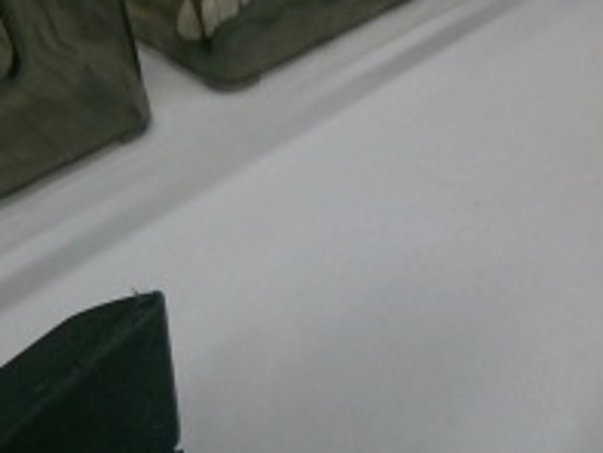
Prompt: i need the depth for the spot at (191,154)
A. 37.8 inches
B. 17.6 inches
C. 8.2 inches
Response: C. 8.2 inches

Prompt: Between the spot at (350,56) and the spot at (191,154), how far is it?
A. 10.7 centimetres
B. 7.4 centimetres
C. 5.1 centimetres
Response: B. 7.4 centimetres

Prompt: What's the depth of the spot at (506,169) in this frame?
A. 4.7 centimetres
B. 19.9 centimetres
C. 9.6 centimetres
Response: B. 19.9 centimetres

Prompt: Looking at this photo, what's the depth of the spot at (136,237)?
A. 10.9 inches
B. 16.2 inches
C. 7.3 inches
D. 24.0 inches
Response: C. 7.3 inches

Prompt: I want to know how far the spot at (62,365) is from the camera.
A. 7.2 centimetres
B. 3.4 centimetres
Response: A. 7.2 centimetres

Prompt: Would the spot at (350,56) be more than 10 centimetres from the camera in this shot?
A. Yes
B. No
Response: A. Yes

